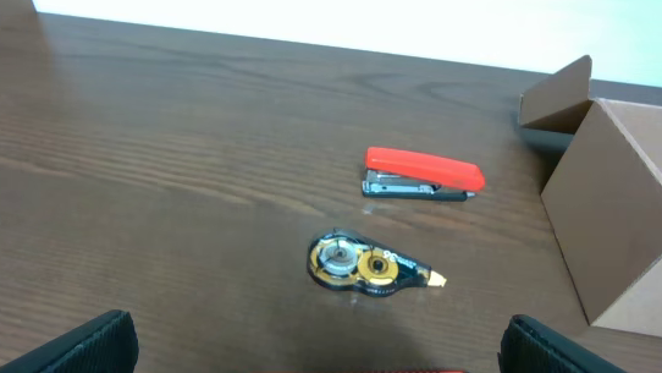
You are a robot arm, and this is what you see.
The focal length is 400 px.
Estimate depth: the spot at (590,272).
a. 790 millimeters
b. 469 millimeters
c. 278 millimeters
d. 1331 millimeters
c.
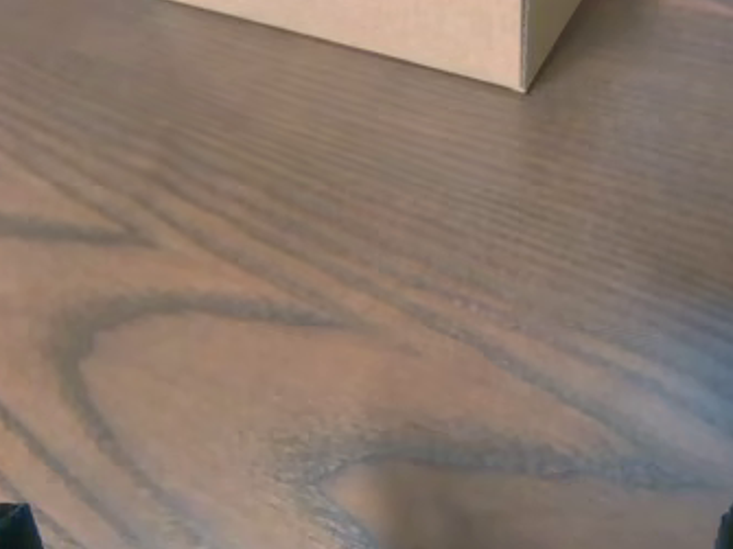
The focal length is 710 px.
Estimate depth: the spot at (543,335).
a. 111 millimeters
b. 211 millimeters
b.
